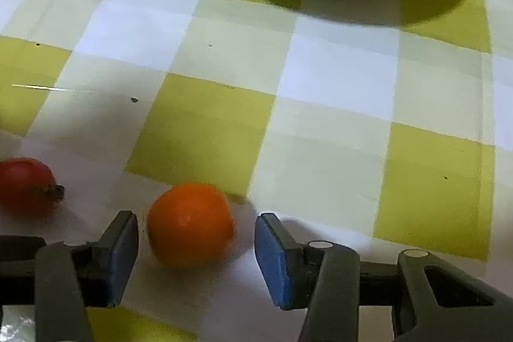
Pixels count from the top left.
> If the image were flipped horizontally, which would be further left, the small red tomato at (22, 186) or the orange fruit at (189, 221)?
the orange fruit
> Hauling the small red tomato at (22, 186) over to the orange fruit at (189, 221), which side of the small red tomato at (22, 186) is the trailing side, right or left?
left
